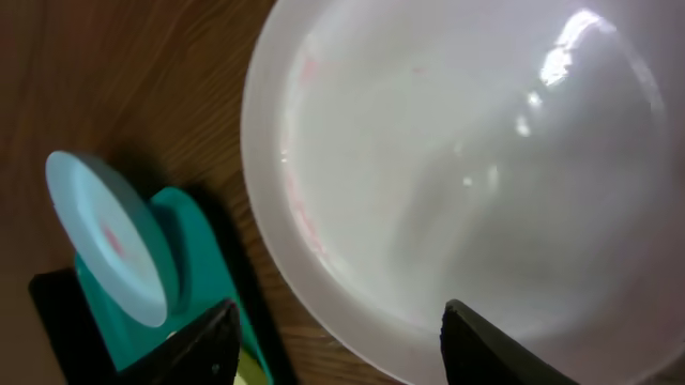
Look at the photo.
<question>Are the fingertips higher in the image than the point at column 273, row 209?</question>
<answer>no</answer>
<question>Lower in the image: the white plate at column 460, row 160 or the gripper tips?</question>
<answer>the gripper tips</answer>
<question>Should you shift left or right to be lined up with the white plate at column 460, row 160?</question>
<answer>right</answer>
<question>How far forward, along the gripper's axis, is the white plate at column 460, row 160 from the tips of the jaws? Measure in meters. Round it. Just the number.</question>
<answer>0.06</answer>
